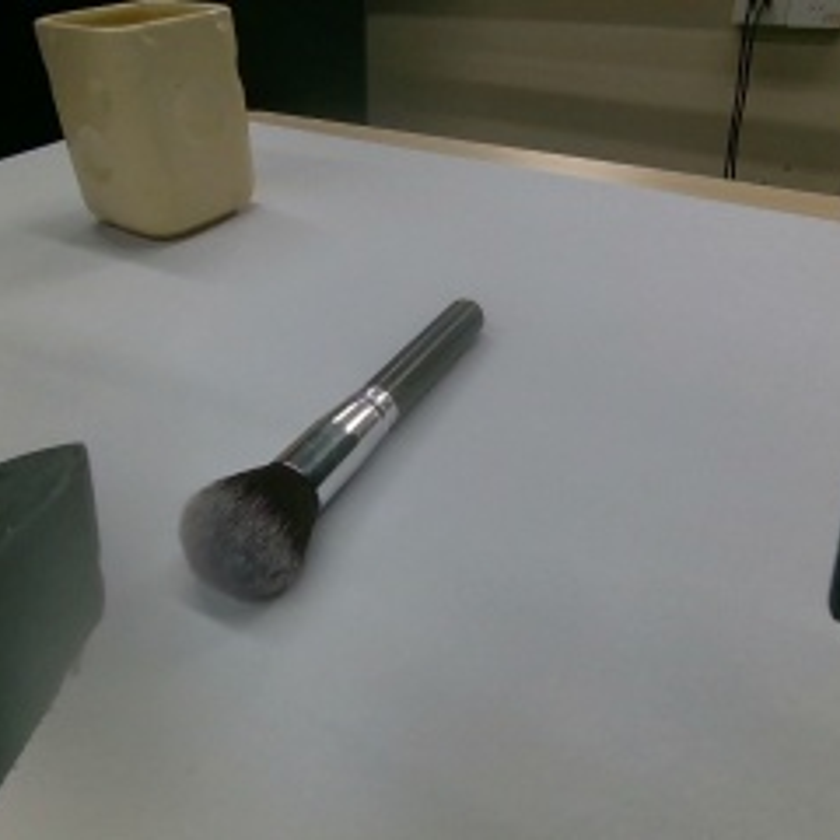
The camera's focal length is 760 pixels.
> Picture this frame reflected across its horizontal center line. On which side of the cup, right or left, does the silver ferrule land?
Right.
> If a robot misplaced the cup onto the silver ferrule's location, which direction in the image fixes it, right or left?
Left.
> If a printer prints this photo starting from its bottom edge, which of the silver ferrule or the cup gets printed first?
The silver ferrule.
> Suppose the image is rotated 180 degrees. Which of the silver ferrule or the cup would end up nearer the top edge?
The silver ferrule.
